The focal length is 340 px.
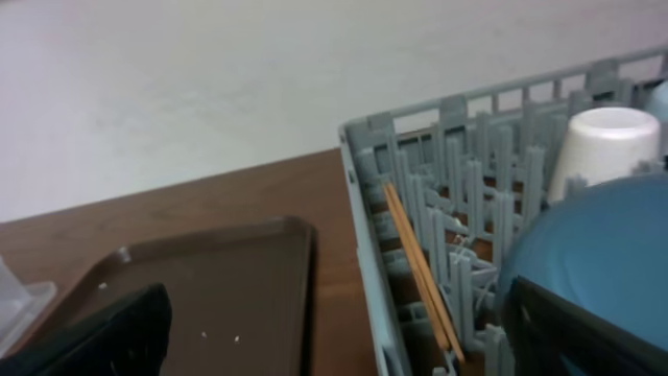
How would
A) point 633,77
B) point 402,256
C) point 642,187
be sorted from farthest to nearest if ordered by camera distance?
point 633,77 → point 402,256 → point 642,187

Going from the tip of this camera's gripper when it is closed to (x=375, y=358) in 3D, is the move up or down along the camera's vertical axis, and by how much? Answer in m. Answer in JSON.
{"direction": "down", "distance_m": 0.100}

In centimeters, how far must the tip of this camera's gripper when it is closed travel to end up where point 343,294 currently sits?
24.3

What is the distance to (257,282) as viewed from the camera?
1.197ft

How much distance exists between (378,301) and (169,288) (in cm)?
30.2

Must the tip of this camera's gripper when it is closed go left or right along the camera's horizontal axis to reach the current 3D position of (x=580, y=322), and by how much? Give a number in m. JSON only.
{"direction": "right", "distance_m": 0.051}

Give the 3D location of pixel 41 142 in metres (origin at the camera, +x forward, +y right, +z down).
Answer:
(0.618, -0.534, -0.081)

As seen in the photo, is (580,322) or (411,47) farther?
(411,47)

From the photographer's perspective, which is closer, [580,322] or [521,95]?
[580,322]

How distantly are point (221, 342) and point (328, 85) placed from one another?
419 mm

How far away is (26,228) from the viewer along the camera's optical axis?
64.9 cm

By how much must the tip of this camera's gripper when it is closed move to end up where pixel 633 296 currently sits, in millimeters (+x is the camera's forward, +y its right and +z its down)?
(47, 128, 12)

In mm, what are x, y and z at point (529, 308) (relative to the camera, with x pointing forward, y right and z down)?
(84, 49, 30)

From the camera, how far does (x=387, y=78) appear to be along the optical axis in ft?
1.856

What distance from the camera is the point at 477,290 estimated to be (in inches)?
10.29

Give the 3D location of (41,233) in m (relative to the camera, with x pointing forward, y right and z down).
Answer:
(0.610, -0.527, 0.086)

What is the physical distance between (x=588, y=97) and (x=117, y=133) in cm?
73.7

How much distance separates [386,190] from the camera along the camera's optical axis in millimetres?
423

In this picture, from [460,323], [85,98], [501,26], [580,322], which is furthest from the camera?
[85,98]

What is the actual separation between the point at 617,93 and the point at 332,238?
403mm

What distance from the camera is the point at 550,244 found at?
0.179 meters

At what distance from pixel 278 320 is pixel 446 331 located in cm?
15.2

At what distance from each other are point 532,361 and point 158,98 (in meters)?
0.636

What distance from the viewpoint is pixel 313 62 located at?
552 mm

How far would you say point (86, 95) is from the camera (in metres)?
0.576

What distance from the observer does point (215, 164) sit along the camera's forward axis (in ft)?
2.098

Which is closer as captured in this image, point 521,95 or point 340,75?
point 521,95
